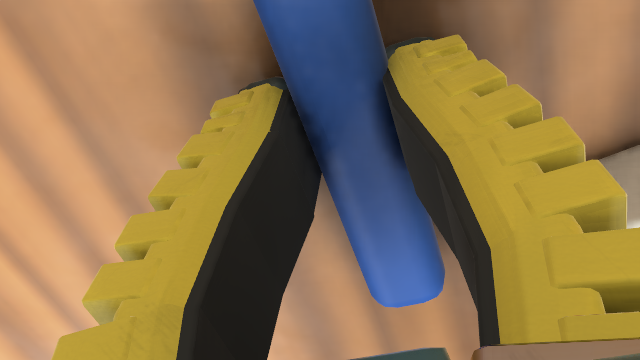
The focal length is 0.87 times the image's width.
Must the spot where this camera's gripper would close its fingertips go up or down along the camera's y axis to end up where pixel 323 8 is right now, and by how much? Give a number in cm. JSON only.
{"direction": "up", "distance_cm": 1.9}

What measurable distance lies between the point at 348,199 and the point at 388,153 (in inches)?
0.67

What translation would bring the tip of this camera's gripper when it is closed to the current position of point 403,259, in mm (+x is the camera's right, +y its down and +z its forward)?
(16, 37, 15)

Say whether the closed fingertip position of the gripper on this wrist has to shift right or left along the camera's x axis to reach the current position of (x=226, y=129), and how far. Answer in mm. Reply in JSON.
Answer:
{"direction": "left", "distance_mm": 28}

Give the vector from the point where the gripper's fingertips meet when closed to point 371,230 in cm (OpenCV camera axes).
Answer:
(0.6, 2.8, 0.9)

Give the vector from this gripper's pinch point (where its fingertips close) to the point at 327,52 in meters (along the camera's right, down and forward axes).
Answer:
(-0.006, -0.012, -0.021)

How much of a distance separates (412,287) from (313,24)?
0.272 ft

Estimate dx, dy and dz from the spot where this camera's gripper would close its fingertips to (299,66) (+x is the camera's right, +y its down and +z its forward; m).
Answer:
(-0.012, -0.010, -0.019)

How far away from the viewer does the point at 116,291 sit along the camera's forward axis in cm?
9.0

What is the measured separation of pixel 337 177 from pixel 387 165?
0.013 m

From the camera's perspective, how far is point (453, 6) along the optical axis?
0.131 m

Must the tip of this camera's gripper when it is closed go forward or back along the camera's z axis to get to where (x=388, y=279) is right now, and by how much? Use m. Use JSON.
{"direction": "forward", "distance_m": 0.020}

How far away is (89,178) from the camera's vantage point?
16.6cm

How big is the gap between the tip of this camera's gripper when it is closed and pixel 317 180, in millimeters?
17

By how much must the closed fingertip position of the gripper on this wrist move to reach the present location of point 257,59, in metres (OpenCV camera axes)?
(-0.023, -0.015, 0.001)

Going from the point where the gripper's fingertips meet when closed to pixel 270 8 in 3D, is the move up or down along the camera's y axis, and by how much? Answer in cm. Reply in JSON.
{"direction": "up", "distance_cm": 2.0}

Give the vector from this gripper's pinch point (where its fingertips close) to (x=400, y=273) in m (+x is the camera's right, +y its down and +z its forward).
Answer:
(0.015, 0.041, 0.018)

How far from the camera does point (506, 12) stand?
131 millimetres

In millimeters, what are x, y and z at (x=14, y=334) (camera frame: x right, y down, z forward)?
(-116, 59, 214)

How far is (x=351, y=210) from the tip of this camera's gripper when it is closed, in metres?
0.023
